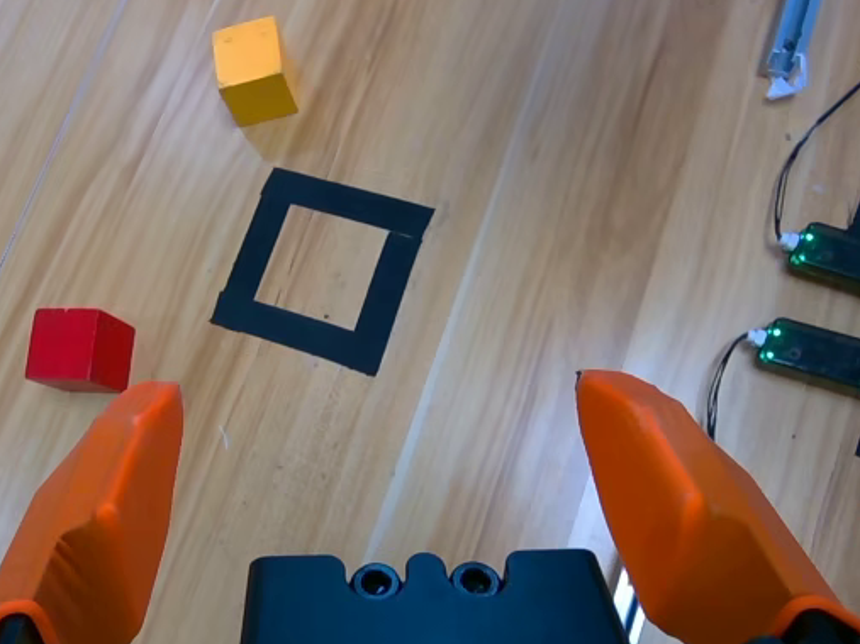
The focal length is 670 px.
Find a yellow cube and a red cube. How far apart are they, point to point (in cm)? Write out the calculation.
Yellow cube: pixel (248, 51), depth ≈ 37.9 cm
Red cube: pixel (78, 348), depth ≈ 35.6 cm
Gap across the image ≈ 19.1 cm
Depth gap = 37.9 - 35.6 = 2.3 cm
Distance = √(gap across the image² + depth gap²) = √(19.1² + 2.3²) = 19.2 cm
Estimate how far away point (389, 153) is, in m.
0.389
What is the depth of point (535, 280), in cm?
35.5
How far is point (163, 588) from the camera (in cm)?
35.9
